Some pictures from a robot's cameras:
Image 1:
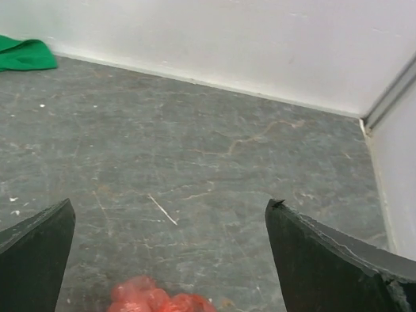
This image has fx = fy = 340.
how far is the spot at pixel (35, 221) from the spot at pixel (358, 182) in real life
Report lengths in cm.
About 63.9 cm.
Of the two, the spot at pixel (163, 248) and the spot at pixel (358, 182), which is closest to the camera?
The spot at pixel (163, 248).
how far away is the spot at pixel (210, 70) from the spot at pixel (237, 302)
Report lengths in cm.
About 47.0 cm.
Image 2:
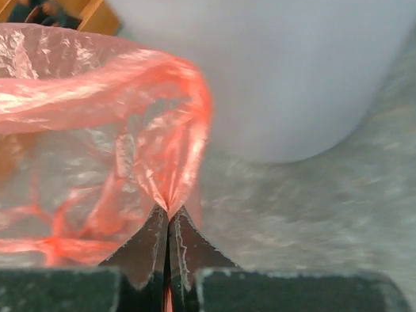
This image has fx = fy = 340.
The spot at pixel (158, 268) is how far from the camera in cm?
About 7.8 cm.
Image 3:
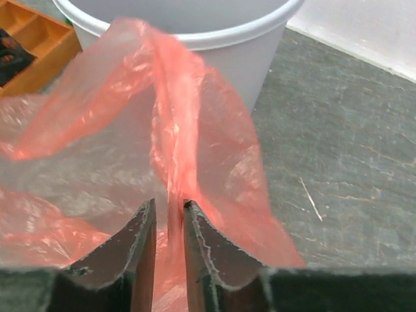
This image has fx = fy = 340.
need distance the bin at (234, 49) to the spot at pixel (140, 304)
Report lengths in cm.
About 23.7 cm.
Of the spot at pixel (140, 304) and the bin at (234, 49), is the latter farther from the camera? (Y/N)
Y.
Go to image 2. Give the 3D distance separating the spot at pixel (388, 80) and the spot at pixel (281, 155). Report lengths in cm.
About 13.8 cm.
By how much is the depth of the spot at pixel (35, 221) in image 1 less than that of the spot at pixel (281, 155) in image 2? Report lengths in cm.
21.7 cm.
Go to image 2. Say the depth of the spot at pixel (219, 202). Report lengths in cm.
About 35.2 cm.
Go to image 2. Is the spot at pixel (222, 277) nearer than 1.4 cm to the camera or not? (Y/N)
N.
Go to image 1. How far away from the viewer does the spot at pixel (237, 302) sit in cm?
About 47.3 cm.
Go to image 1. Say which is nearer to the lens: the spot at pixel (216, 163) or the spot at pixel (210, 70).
The spot at pixel (216, 163).
